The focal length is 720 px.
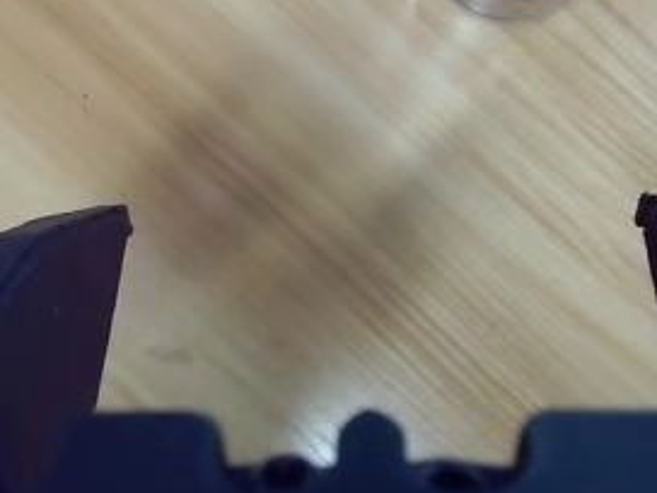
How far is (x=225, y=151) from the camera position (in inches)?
9.70

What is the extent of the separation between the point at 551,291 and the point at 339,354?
0.079 meters

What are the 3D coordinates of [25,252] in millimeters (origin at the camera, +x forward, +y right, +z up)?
(93, -38, -1)

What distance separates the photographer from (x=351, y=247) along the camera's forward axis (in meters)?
0.247

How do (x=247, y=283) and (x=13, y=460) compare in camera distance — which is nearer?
(x=13, y=460)

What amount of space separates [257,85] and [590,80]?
4.87 inches

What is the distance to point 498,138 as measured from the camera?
258 mm

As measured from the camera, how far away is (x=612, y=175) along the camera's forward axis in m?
0.260

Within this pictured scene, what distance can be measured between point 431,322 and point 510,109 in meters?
0.084

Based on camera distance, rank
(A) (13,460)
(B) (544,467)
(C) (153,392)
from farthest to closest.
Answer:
(C) (153,392), (A) (13,460), (B) (544,467)

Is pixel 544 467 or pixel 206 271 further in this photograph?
pixel 206 271

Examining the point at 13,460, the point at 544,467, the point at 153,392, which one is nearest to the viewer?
the point at 544,467

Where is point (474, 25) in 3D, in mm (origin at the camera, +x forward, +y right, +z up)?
(262, 54, 82)

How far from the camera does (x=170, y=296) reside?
0.782 ft

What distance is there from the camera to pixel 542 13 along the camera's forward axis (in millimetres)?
261

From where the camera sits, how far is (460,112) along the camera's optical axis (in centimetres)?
25.7

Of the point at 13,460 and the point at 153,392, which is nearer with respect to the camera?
the point at 13,460

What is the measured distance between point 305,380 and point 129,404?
5.7 centimetres

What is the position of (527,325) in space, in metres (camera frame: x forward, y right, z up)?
(0.250, 0.070, -0.028)

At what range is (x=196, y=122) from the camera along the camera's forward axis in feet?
0.809

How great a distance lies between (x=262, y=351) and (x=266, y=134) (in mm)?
74

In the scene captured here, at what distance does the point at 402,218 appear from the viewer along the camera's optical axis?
0.820 feet

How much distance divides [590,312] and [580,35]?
105 mm
